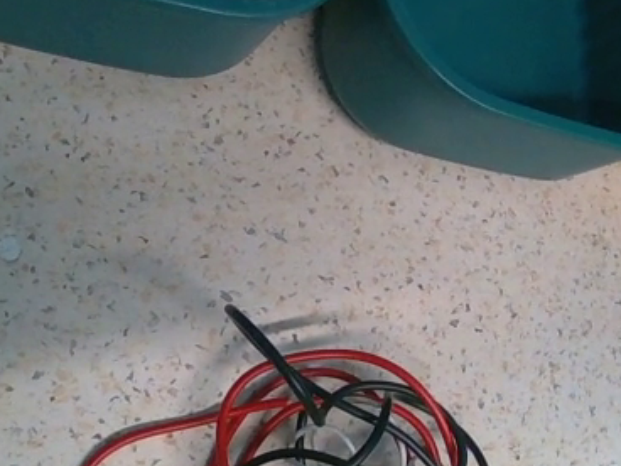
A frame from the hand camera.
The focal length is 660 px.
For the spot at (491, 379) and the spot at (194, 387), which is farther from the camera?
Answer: the spot at (491, 379)
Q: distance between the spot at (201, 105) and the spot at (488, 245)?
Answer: 134 mm
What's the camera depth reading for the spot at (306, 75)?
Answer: 267 mm
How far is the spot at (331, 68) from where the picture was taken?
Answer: 255 mm
